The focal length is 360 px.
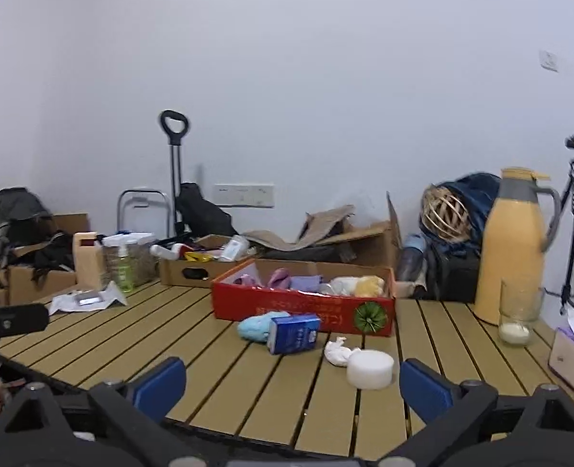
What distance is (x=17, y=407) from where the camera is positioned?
62mm

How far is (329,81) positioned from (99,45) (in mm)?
1211

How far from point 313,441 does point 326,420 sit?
40mm

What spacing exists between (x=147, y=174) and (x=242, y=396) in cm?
134.2

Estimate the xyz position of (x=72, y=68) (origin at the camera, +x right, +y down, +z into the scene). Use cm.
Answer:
(-114.9, -93.4, 152.9)

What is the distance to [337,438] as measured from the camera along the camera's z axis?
0.31 metres

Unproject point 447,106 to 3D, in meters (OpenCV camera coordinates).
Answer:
(0.603, -0.502, 1.205)

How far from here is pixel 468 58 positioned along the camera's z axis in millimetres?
1158

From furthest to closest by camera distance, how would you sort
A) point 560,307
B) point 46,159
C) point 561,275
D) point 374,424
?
point 46,159
point 561,275
point 560,307
point 374,424

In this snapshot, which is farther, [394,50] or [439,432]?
[394,50]

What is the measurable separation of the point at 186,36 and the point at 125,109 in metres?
0.44

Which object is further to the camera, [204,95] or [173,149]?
[204,95]

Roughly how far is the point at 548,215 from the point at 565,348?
41.08 inches

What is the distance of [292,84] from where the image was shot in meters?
1.33

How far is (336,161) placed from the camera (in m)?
1.33

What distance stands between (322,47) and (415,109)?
43.6cm

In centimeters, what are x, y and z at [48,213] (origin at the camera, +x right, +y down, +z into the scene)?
(-120.0, -14.1, 151.2)

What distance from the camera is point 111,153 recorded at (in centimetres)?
153.9

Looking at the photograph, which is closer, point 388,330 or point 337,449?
point 337,449

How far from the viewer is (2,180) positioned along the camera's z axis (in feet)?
4.96

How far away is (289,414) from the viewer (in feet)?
1.16

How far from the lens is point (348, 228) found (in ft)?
3.83

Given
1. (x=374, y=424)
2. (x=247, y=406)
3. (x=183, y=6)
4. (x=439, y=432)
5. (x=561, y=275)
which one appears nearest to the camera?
(x=439, y=432)
